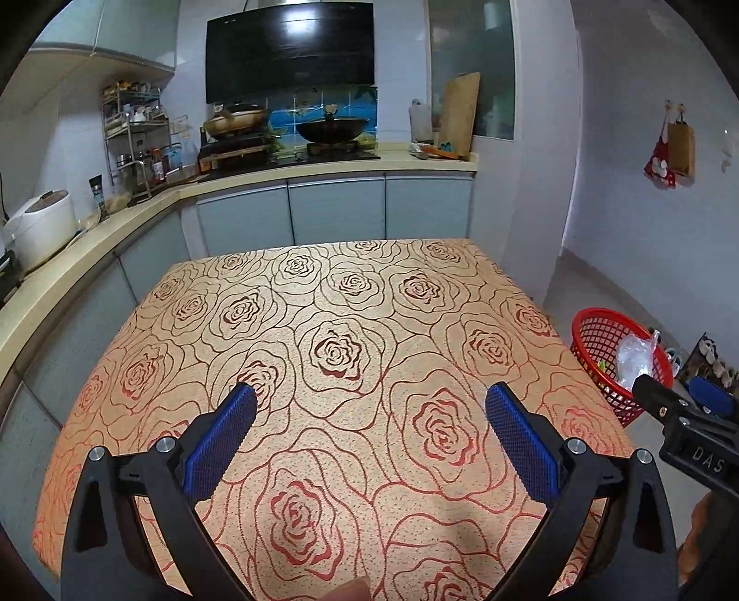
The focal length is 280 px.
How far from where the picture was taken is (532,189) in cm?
82.1

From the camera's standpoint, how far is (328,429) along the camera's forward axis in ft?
0.75

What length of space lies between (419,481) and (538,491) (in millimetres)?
150

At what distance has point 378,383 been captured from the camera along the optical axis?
27.0cm

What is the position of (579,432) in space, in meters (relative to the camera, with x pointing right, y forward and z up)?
(0.202, 0.198, -0.120)

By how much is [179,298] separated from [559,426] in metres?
0.55

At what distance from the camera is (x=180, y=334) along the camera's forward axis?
0.33 meters

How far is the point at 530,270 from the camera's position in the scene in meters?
1.03

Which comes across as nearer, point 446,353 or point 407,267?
point 446,353

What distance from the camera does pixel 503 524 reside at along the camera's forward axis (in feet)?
0.48

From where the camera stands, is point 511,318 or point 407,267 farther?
point 407,267

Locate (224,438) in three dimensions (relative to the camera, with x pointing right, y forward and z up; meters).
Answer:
(-0.048, 0.079, -0.044)

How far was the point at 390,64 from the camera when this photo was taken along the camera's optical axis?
1.11 m

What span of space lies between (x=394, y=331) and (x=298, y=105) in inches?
55.87

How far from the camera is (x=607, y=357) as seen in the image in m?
0.38

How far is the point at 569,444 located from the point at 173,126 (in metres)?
1.78

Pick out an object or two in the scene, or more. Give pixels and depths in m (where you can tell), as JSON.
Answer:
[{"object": "rose-patterned tablecloth", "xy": [351, 324], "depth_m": 0.345}, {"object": "kitchen counter", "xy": [116, 222]}, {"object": "rice cooker", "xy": [42, 227]}]

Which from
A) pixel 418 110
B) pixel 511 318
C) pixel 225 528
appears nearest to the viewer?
pixel 225 528
